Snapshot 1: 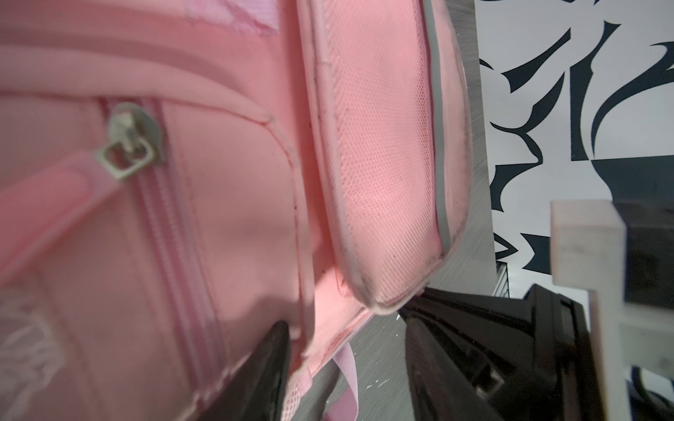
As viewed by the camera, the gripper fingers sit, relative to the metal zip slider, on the right.
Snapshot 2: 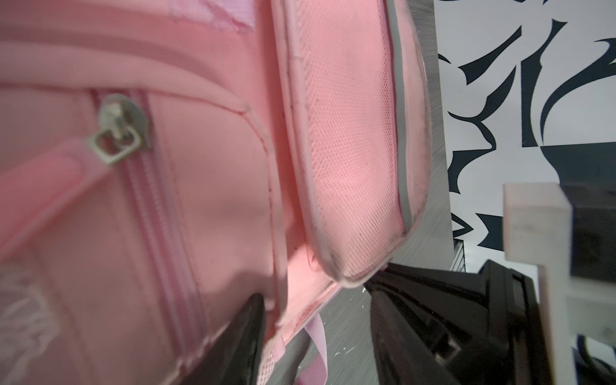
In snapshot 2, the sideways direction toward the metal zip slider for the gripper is left.
